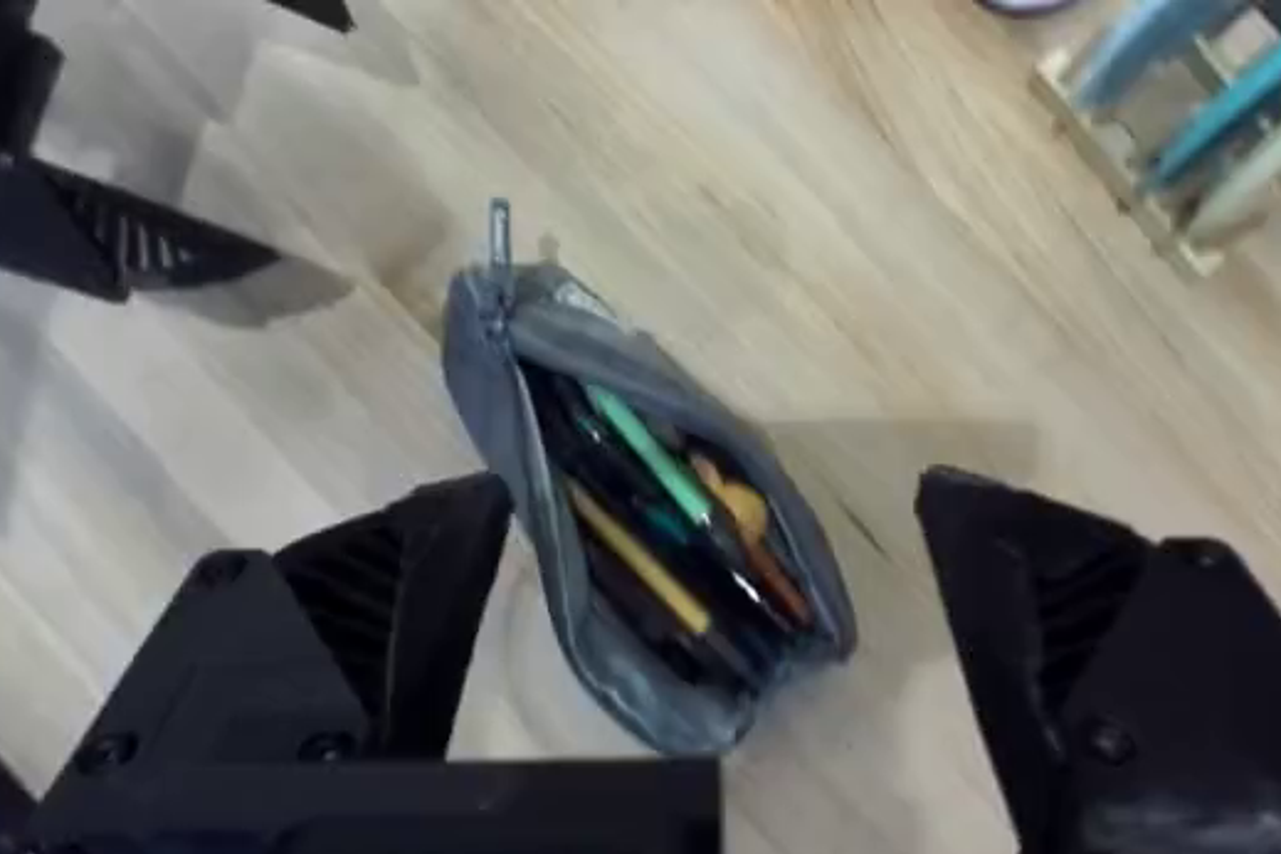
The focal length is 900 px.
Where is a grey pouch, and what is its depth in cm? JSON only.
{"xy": [524, 317], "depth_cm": 34.9}
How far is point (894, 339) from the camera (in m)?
0.436
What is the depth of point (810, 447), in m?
0.435
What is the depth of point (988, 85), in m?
0.440
